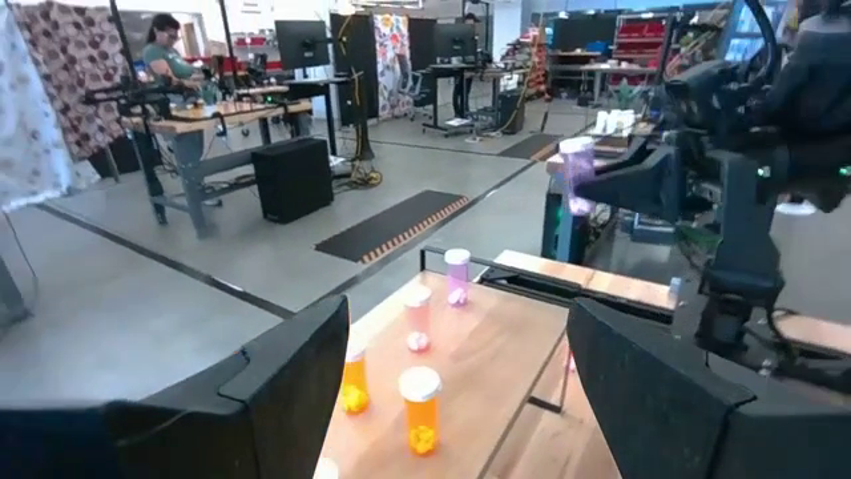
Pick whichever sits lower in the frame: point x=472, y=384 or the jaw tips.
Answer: point x=472, y=384
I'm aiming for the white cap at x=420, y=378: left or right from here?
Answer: left
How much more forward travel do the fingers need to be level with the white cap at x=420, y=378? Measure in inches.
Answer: 6.2
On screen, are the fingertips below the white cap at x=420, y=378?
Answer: no
